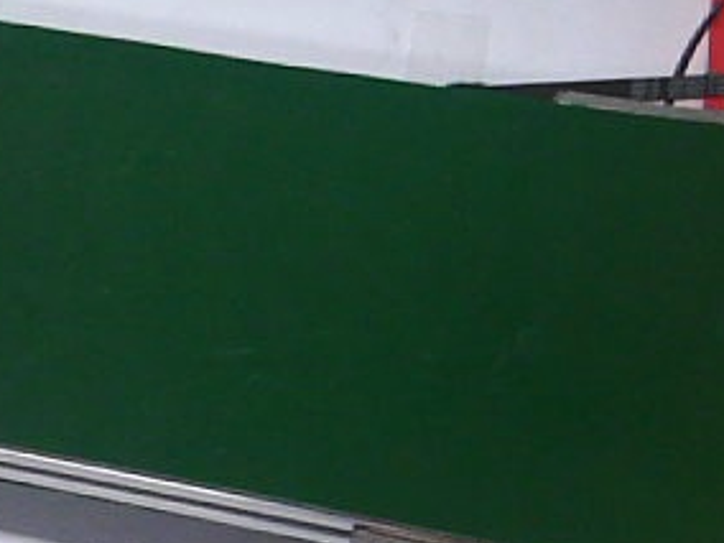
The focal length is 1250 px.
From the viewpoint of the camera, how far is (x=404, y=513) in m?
0.323

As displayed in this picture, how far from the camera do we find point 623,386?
34.4 cm

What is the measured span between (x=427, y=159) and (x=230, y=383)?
0.095 metres

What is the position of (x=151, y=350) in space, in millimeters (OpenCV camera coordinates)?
(-59, 22, 348)

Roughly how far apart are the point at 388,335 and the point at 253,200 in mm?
61

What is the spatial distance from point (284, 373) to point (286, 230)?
4.8cm

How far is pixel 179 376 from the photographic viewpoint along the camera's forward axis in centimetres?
34.4

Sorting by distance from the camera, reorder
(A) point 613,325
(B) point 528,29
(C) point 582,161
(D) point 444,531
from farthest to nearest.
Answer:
(B) point 528,29
(C) point 582,161
(A) point 613,325
(D) point 444,531

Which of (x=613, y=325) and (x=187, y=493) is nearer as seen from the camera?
(x=187, y=493)

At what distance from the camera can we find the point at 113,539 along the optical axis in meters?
0.392

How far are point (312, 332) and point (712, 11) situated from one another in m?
0.213

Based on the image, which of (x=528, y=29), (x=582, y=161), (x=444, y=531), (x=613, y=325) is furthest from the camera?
(x=528, y=29)

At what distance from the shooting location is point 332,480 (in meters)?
0.328

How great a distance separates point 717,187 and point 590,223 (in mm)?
40

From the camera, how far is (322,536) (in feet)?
1.076

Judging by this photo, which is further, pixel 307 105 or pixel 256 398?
pixel 307 105

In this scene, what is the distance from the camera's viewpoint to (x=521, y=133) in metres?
0.390

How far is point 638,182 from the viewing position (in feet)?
1.248

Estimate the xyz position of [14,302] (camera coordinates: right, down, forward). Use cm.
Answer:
(-10.0, 0.9, 35.6)

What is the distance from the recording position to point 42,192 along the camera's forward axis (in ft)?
1.237

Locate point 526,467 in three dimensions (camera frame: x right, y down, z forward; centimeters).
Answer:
(4.3, 5.1, 33.0)

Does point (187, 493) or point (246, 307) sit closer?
point (187, 493)
